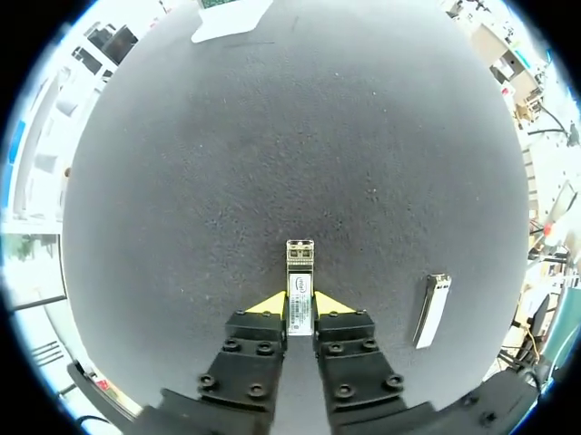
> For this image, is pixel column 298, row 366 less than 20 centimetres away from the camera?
yes
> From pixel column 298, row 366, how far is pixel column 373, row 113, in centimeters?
18.2 centimetres
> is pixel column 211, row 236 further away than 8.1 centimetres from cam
yes
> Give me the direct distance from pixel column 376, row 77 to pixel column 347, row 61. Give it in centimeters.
2.8 centimetres
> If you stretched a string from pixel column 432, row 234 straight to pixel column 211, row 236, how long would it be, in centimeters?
14.4 centimetres
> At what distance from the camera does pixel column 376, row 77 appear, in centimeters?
11.2 centimetres
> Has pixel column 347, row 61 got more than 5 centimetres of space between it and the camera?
yes
